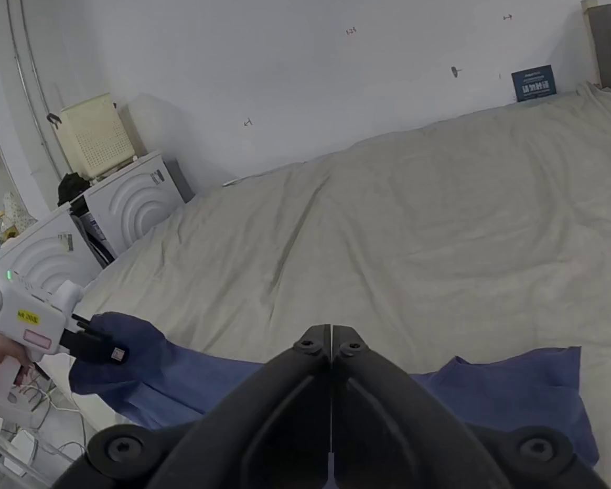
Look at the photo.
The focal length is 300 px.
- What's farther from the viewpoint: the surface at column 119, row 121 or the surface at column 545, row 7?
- Farther: the surface at column 119, row 121
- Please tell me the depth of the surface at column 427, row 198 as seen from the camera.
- 55.8 centimetres, roughly.
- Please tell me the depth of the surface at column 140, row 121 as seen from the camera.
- I'd say 166.8 centimetres.
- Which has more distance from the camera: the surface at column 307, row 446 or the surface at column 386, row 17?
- That would be the surface at column 386, row 17.
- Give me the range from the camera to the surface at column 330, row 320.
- The surface at column 330, row 320 sits about 41.1 centimetres away.
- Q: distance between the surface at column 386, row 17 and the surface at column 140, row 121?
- They're about 161.9 centimetres apart.
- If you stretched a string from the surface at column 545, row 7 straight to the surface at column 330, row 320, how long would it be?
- I'd say 127.3 centimetres.
